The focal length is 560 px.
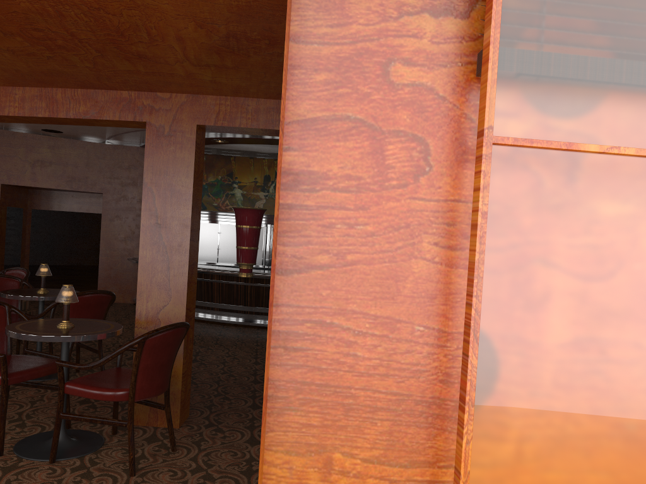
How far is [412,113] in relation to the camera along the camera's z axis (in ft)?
4.29

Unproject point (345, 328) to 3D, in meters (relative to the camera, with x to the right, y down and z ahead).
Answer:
(0.05, 0.18, 1.31)

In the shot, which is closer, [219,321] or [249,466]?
[249,466]

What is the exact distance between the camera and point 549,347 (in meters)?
1.24

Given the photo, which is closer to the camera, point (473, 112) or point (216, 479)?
point (473, 112)

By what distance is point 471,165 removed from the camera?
1320 millimetres

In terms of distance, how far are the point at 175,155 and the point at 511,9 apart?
289 cm

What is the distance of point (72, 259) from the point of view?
77.9 ft

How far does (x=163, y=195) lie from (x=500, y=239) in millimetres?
2940

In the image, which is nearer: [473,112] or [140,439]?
[473,112]

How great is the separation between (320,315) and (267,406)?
25 centimetres

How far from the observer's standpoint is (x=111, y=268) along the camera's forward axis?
12625 mm

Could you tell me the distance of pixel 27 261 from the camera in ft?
42.2

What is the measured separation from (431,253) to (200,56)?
2089 mm

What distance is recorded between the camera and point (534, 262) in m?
1.24

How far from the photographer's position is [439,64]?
4.29 ft

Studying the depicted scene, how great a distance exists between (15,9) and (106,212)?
10767 millimetres

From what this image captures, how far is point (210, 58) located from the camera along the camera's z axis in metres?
2.93

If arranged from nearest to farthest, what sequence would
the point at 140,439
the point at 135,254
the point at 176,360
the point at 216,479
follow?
1. the point at 216,479
2. the point at 140,439
3. the point at 176,360
4. the point at 135,254

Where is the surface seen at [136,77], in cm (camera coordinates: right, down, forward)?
(-114, -105, 341)

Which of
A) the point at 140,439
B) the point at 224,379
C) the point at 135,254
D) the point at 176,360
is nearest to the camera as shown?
the point at 140,439

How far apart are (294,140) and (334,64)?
197 mm

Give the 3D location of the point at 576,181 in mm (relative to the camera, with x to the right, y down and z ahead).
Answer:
(563, -152, 1241)
